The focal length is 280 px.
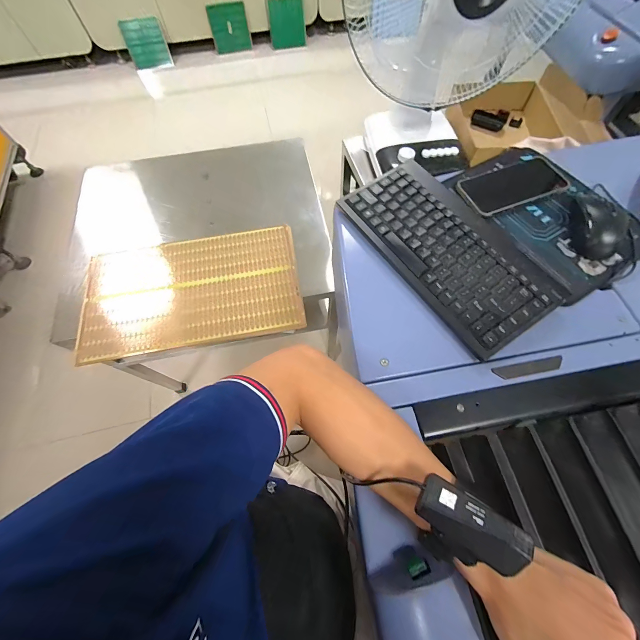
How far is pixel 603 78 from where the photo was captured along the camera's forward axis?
0.973m

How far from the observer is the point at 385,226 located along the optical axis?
1.309 ft

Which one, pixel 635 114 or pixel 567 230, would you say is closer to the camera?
pixel 567 230

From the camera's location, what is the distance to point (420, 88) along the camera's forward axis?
0.777m

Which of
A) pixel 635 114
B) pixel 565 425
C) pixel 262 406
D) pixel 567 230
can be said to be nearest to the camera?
pixel 262 406

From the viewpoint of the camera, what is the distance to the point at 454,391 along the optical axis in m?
0.320

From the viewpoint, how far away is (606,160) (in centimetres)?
55.6

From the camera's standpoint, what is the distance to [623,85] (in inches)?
38.18

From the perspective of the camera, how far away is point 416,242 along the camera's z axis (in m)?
0.386

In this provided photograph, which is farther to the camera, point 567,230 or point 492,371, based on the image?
point 567,230

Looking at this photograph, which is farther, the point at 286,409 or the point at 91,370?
the point at 91,370

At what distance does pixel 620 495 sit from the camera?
290 millimetres

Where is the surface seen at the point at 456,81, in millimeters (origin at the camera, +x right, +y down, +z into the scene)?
(343, -598, 715)

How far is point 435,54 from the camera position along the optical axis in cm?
69.4

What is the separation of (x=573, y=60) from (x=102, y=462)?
5.337 ft

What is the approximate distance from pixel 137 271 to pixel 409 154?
78.6 cm

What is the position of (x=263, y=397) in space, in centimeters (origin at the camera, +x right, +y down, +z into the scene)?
(-4.7, 6.4, 23.6)

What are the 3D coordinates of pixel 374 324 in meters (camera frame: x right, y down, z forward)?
(0.068, 0.006, 0.358)

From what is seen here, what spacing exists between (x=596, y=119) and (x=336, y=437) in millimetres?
1447

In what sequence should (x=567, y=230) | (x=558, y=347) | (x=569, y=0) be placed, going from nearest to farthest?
(x=558, y=347) → (x=567, y=230) → (x=569, y=0)

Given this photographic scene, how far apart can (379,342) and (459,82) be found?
2.524ft

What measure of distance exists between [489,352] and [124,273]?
2.652ft

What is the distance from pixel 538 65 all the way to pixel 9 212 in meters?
2.646
